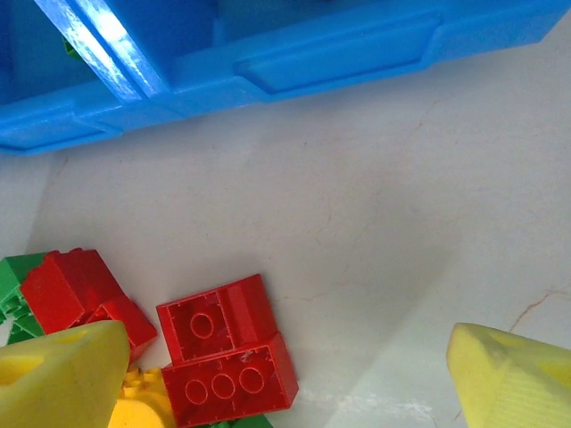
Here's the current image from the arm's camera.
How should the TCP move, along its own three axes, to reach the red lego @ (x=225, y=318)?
Left by 3.0 centimetres, down by 4.8 centimetres, forward by 5.8 centimetres.
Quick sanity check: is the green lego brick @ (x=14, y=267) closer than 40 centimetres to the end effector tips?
Yep.
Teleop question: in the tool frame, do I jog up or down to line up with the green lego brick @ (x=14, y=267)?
Down.
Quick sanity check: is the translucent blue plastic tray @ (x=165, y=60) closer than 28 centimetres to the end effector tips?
Yep.
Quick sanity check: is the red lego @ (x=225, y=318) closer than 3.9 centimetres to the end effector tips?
Nope.
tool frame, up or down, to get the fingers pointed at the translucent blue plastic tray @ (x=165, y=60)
Up.
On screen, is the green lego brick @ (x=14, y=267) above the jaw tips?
Yep.
